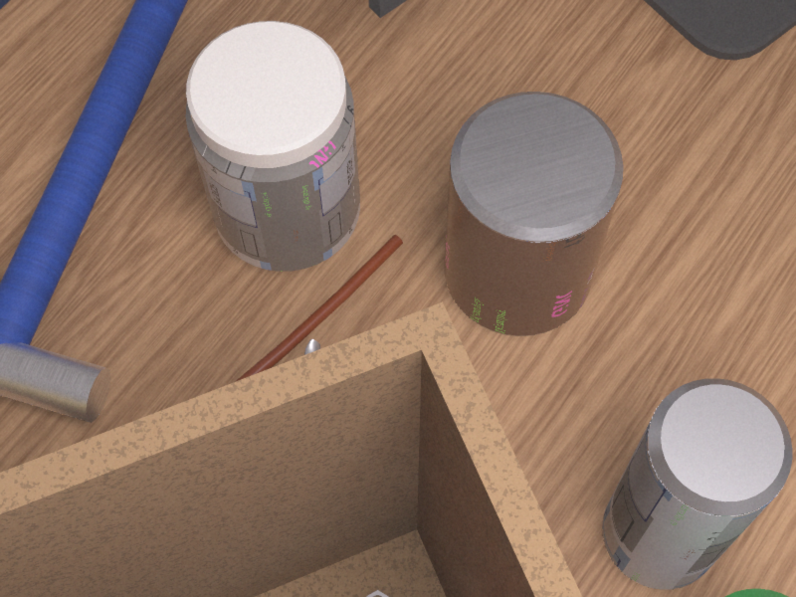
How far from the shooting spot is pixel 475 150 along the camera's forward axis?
1.836ft

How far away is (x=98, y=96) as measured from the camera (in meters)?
0.673

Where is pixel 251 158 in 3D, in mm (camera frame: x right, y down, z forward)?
(-63, -60, 559)

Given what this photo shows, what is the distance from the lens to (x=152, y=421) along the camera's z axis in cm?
39.4

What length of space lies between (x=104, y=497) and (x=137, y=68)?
33.5cm

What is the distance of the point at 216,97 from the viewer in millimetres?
565

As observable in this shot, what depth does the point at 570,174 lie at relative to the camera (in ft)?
1.819

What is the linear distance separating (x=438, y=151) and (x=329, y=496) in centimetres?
24.6

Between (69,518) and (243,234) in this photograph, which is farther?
(243,234)

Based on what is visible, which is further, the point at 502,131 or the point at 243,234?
the point at 243,234

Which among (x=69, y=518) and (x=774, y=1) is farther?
(x=774, y=1)

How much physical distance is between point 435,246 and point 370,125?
7.9 centimetres

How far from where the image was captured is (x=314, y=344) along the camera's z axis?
636 mm

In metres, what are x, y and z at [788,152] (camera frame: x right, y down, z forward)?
(0.204, -0.076, 0.685)

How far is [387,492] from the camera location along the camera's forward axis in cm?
52.6

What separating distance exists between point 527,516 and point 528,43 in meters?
0.392

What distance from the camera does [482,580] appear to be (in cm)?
46.1
